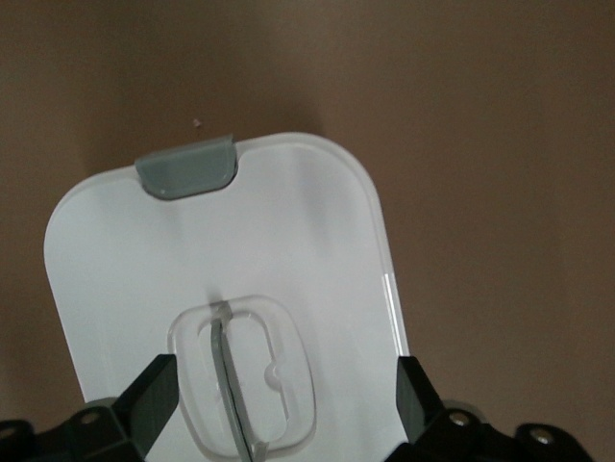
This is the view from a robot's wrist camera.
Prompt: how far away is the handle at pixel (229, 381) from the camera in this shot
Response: 26.1 cm

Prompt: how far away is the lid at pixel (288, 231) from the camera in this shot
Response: 24.6 cm

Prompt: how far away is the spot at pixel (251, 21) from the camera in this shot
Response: 37.6 cm

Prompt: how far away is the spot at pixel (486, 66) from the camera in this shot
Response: 38.1 cm

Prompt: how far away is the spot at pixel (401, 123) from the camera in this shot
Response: 38.9 cm

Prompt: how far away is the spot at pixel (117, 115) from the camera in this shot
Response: 38.8 cm

